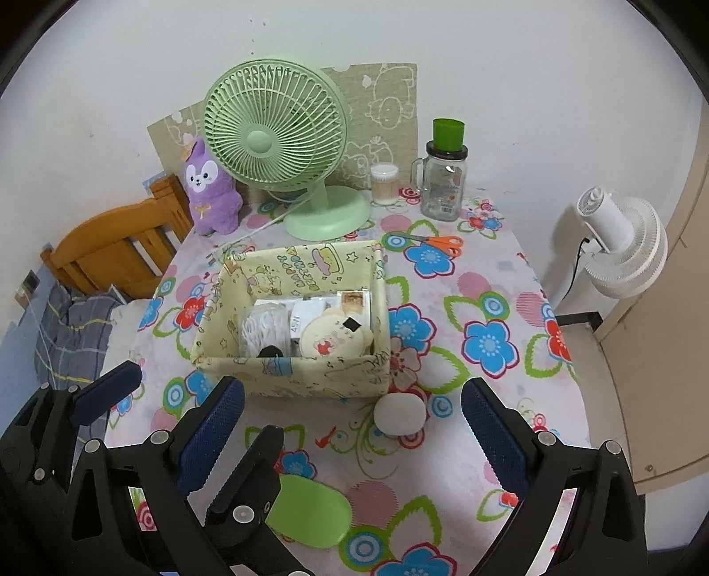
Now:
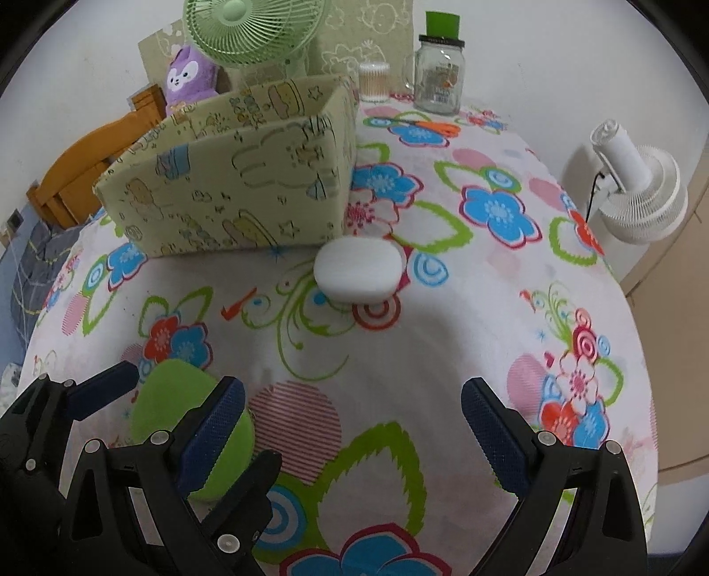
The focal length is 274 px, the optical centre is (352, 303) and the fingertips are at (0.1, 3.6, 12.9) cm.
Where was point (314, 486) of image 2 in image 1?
[386, 529]
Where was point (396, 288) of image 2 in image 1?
[423, 425]
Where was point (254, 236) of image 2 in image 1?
[331, 395]
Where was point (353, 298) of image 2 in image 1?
[399, 433]
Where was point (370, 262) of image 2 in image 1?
[407, 413]
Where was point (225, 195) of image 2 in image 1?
[315, 383]
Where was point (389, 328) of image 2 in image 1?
[419, 446]
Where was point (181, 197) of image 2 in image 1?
[280, 381]
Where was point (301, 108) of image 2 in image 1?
[340, 268]
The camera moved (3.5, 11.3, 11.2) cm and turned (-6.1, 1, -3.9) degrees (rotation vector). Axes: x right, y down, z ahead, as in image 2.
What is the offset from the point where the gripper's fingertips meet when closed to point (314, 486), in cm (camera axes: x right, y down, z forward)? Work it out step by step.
In image 1: (386, 529)
Lens distortion: too large to triangulate
Depth ≈ 11.4 cm
Right of the camera ≈ -1.9 cm
Down from the camera ≈ 9.2 cm
Offset = (right, down, depth) − fingertips = (-1.9, 9.2, 11.4) − (0.1, 3.6, 12.9) = (-2.0, 5.6, -1.5) cm
Would closing now pinch that exact spot? no
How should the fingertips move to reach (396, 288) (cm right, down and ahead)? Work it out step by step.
In image 1: (423, 425)
Lens distortion: too large to triangulate
Depth ≈ 16.2 cm
Right of the camera = (x − centre x) × depth ÷ focal length = (396 − 352) × 16.2 ÷ 274 = 2.6 cm
Down from the camera = (y − centre y) × depth ÷ focal length = (288 − 303) × 16.2 ÷ 274 = -0.9 cm
Offset = (right, down, depth) − fingertips = (2.6, -0.9, 16.2) − (0.1, 3.6, 12.9) = (2.5, -4.5, 3.3) cm
Would closing now pinch that exact spot? no
